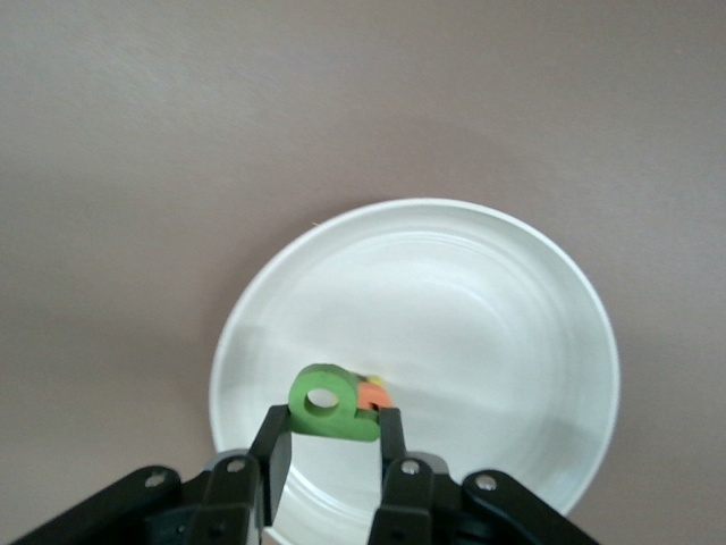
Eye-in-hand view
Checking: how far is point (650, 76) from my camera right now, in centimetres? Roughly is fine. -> 22cm.
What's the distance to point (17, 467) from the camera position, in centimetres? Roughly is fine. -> 23cm.
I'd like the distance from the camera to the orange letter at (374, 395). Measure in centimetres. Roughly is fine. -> 19cm.
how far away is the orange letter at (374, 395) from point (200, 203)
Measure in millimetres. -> 125mm.
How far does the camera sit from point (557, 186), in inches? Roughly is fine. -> 9in.
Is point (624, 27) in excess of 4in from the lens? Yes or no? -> Yes.
